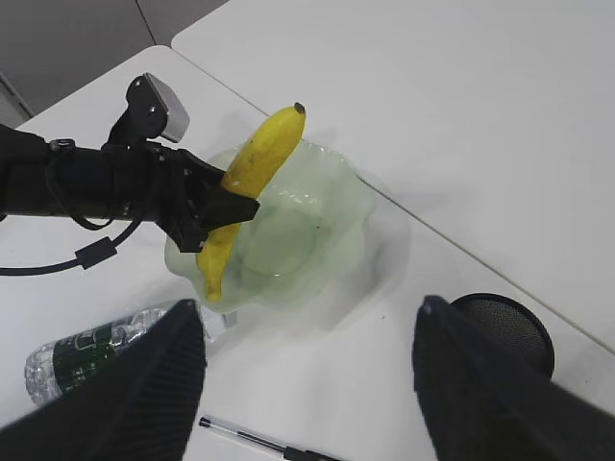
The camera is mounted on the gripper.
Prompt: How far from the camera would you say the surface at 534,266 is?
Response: Around 49.0 centimeters.

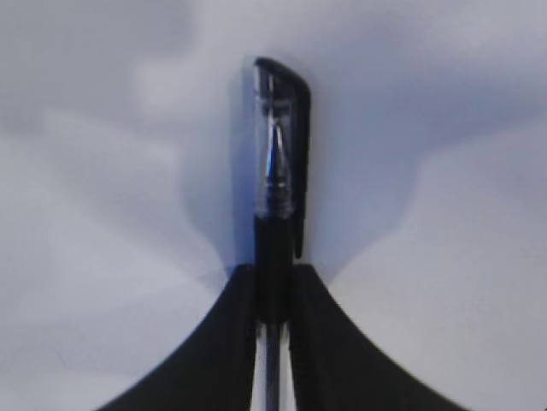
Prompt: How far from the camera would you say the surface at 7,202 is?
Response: Around 11.1 centimeters.

